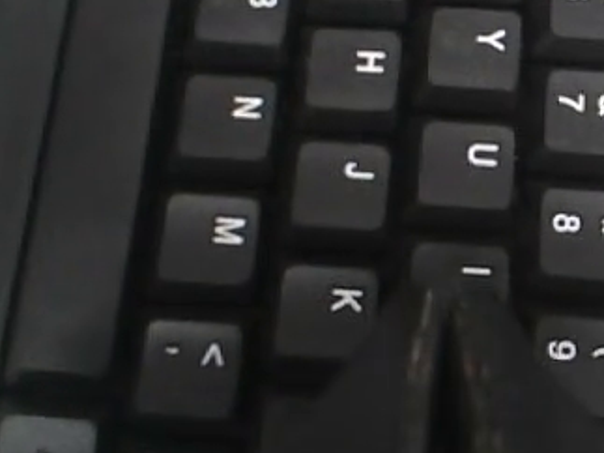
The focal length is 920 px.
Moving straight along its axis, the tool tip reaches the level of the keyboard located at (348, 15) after 5 cm.
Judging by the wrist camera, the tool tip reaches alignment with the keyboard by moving up.
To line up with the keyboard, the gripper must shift left.
